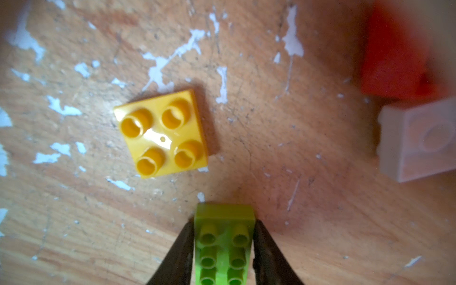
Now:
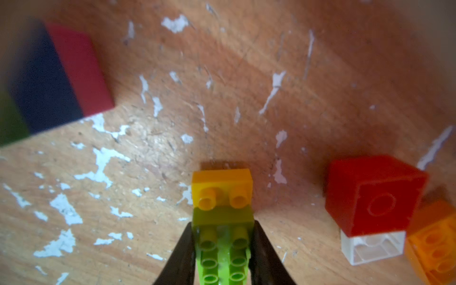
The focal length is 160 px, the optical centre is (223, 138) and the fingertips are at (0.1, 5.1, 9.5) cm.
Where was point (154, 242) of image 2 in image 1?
[116, 159]
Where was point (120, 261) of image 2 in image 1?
[73, 191]
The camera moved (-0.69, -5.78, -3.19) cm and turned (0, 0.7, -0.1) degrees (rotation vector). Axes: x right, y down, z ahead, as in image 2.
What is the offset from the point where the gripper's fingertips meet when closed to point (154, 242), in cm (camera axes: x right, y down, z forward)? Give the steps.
Match in image 1: (116, 159)
Lens distortion: small
Without the rotation = (116, 159) rotated by (0, -0.7, 0.1) degrees = (113, 159)
Disparity in y = 159 - 242 = -83 px
Pixels from centre = 159 - 138 = 21 px
Depth = (focal length * move down - pixels from centre * move ahead) / disparity = (160 * (-5.78) - 21 * (-3.19)) / (-83) = (-924.8 - (-66.99)) / (-83) = -857.81 / (-83) = 10.3 cm
Right of the camera ≈ -4.4 cm
Down from the camera ≈ 6.2 cm
Offset = (right, down, depth) - fingertips = (-4.4, 6.2, 10.3) - (0.1, 5.1, 9.5) = (-4.5, 1.1, 0.8) cm
Between the fingers? maybe
